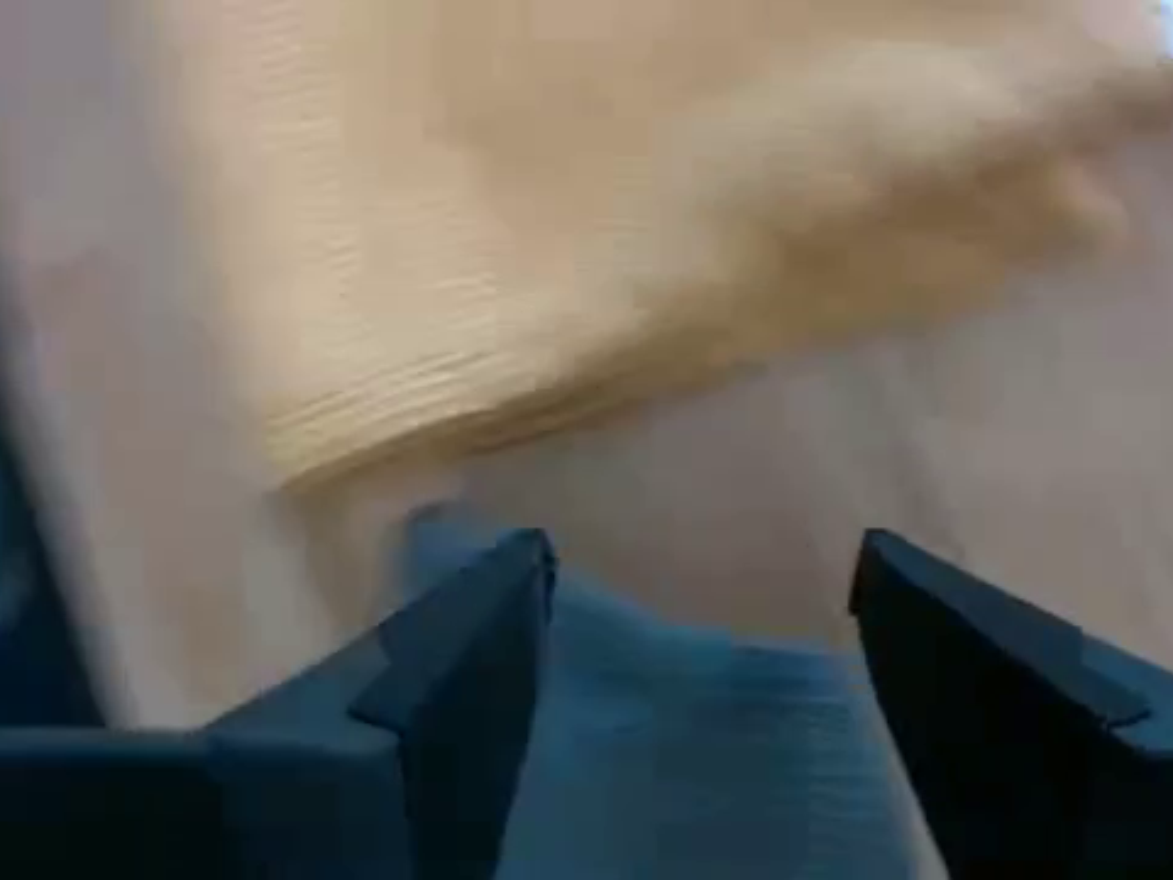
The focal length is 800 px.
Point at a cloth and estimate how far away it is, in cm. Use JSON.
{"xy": [551, 204], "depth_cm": 16.3}
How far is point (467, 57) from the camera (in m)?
0.17
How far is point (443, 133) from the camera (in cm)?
16.9
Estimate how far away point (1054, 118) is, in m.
0.14
